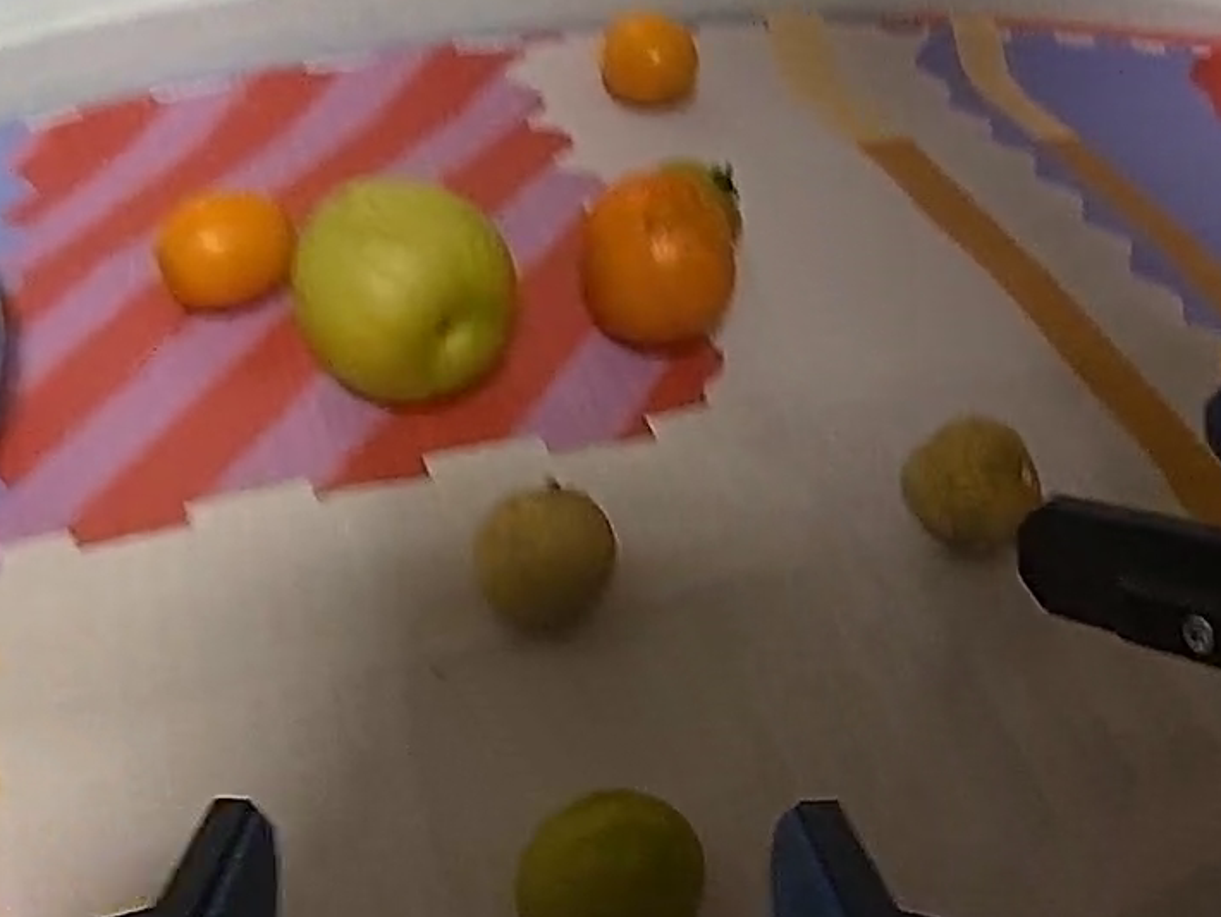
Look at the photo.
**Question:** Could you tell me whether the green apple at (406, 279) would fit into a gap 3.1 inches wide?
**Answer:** yep

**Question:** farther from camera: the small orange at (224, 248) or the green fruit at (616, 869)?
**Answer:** small orange

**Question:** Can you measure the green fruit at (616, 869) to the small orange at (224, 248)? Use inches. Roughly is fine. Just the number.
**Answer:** 7

